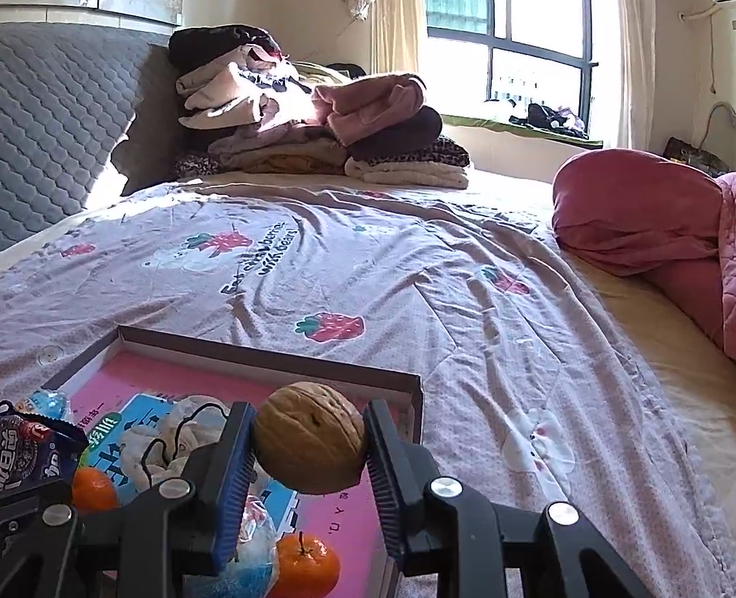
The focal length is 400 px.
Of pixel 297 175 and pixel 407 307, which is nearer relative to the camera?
pixel 407 307

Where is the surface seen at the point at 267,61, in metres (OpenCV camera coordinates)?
(-0.340, -0.878, 1.244)

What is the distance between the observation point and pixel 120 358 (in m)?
0.34

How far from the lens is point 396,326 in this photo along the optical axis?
1.432ft

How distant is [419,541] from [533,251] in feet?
2.08

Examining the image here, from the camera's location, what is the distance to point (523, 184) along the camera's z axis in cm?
137.7

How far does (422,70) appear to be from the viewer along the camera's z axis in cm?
225.7

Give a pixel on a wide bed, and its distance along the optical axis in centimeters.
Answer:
(380, 271), 55.7 centimeters

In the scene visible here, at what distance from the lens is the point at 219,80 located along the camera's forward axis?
1.12 metres

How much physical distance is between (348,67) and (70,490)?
2761 mm

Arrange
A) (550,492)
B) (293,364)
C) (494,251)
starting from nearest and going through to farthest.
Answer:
(550,492) → (293,364) → (494,251)

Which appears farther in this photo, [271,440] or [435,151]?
[435,151]

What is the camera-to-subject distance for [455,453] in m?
0.28

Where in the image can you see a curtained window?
(503,6)

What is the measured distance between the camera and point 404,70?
224.1 centimetres

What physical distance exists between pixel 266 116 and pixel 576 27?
3094 millimetres

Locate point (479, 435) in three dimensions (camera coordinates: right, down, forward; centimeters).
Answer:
(9.3, 10.8, 30.0)

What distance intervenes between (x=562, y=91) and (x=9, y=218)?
371.0cm

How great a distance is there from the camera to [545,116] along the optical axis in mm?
2557
